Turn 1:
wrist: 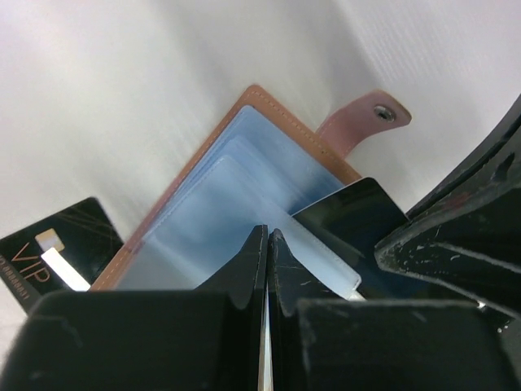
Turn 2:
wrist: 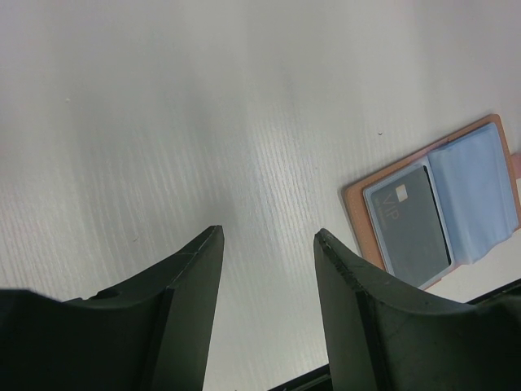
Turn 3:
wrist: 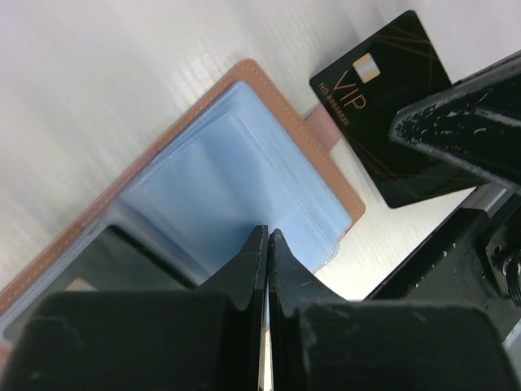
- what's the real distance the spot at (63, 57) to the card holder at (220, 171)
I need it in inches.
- About 2.8 inches
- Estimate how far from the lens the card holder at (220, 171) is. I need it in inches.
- About 5.4 inches
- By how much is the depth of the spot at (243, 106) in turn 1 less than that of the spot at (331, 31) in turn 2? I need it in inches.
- 2.2 inches
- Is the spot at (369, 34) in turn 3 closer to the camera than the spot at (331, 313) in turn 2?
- Nope
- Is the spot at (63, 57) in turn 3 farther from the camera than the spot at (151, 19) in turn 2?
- Nope
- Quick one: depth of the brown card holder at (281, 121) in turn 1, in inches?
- About 6.1 inches
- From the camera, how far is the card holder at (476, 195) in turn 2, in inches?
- About 9.9 inches
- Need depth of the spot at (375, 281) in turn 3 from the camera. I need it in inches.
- About 7.8 inches
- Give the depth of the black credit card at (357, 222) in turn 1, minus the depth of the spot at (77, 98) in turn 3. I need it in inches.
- 1.0 inches
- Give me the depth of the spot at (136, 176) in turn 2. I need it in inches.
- About 7.0 inches
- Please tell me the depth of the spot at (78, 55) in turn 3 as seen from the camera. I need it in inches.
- About 4.6 inches
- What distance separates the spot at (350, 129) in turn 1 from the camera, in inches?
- About 6.3 inches
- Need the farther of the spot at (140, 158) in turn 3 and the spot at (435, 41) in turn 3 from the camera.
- The spot at (435, 41) in turn 3
